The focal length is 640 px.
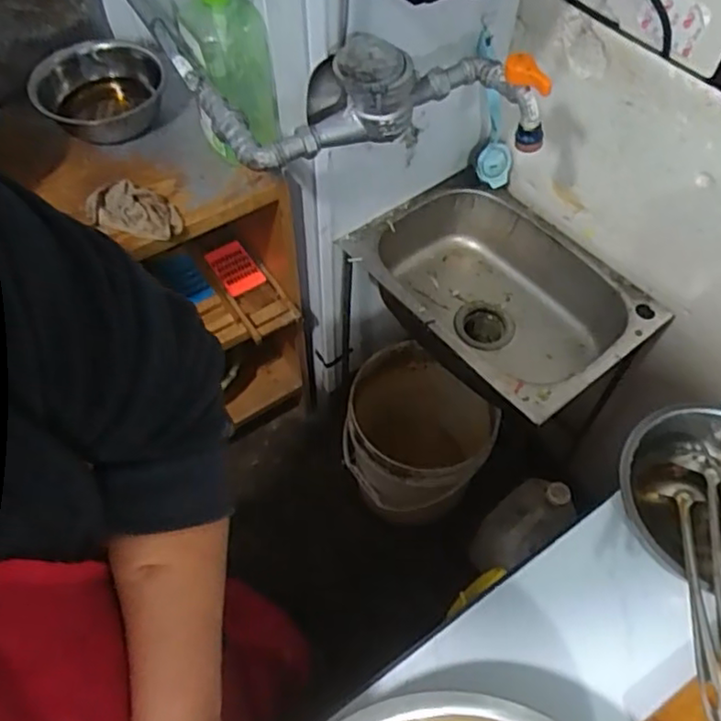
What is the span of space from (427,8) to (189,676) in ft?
2.575

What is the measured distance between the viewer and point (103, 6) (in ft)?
3.218

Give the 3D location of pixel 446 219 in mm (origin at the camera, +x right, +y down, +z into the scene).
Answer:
(163, -267, 1214)

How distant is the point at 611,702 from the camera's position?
60.5 centimetres

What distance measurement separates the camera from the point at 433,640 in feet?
2.041

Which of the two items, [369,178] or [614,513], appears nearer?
[614,513]

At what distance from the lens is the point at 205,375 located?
41.7 cm

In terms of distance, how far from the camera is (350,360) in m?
1.449

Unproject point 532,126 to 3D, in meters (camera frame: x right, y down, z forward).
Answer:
(0.215, -0.293, 0.801)

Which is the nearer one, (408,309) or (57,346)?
(57,346)

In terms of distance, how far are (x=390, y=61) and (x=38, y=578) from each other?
2.136ft

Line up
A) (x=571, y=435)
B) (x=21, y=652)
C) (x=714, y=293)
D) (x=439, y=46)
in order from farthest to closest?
(x=571, y=435), (x=714, y=293), (x=439, y=46), (x=21, y=652)

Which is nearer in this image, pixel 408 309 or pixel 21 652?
pixel 21 652

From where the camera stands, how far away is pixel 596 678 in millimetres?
617

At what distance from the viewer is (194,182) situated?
0.957 meters

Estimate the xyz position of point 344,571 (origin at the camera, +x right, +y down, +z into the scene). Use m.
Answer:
(-0.038, 0.493, 1.501)

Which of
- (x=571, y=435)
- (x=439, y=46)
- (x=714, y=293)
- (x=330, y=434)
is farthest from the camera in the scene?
(x=330, y=434)

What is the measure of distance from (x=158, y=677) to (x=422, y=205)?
3.097 ft

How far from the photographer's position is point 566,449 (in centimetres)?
132.9

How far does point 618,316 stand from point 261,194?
0.612m

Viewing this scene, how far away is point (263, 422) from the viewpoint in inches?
62.51

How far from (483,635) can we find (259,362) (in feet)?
3.195

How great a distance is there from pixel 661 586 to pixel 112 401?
1.939 ft
